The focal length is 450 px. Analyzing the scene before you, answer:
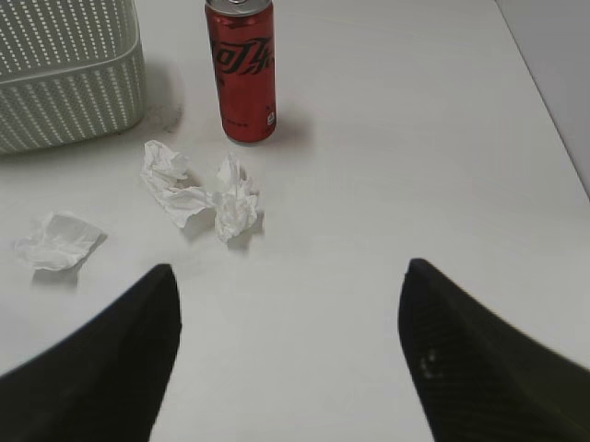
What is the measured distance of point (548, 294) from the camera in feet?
1.261

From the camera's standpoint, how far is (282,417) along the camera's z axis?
32.0 cm

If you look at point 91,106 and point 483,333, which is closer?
point 483,333

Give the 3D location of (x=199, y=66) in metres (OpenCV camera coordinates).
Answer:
(-0.120, -0.170, 0.561)

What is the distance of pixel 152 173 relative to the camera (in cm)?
42.1

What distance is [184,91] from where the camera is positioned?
532 millimetres

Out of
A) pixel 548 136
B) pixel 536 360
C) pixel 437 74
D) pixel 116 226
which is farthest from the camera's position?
pixel 437 74

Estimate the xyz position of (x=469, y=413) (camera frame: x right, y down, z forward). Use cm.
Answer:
(3.1, 3.8, 8.2)

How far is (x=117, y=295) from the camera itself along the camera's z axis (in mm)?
374

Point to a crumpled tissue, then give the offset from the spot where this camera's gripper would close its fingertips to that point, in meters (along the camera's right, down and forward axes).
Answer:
(56, 240), offset (-0.202, 0.005, 0.264)

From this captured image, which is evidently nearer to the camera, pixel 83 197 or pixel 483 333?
pixel 483 333

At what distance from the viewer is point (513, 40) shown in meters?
0.614

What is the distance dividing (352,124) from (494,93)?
0.184 meters

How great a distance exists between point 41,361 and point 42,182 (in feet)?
1.384

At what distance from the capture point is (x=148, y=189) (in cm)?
43.1

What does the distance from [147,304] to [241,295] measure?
286 mm

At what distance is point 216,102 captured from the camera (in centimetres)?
52.1

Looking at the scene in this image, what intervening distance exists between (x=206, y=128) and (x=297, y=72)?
14.4 centimetres
